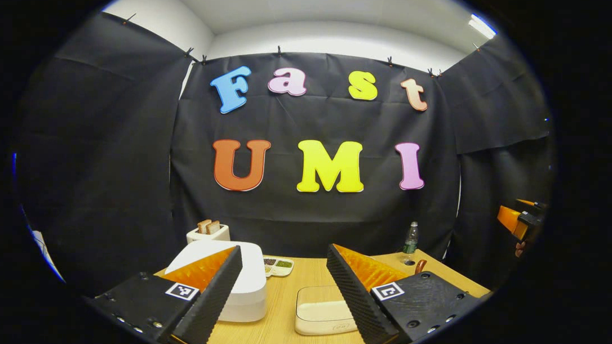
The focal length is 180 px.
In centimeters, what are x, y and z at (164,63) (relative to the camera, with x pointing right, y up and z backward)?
(-81.5, 74.1, -61.5)

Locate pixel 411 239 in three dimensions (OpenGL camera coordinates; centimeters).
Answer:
(44.6, -31.8, -61.2)

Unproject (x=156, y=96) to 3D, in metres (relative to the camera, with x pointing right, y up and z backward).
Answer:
(-0.799, 0.473, -0.641)

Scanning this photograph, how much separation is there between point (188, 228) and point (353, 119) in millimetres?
1157

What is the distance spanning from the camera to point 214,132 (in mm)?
897

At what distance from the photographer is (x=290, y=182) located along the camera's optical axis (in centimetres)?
88.8

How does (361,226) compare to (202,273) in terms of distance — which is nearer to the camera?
(202,273)

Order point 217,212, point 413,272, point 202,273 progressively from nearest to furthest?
point 202,273 < point 413,272 < point 217,212

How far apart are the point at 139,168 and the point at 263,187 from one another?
66.3 cm

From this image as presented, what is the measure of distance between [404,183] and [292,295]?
31.54 inches

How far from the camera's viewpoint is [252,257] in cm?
41.5

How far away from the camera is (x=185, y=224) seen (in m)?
0.82

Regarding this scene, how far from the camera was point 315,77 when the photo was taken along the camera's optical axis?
93.7cm

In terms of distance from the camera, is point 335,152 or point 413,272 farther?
point 335,152

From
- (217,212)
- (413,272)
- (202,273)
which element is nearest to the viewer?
(202,273)

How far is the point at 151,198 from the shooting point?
0.65 metres

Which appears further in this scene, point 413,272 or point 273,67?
point 273,67

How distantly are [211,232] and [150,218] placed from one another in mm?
414

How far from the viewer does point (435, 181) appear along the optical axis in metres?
0.81

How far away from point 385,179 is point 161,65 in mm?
1480

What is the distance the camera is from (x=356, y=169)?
2.959ft

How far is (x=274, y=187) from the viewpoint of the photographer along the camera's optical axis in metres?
0.88

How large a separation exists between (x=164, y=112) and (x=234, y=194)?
0.67 metres
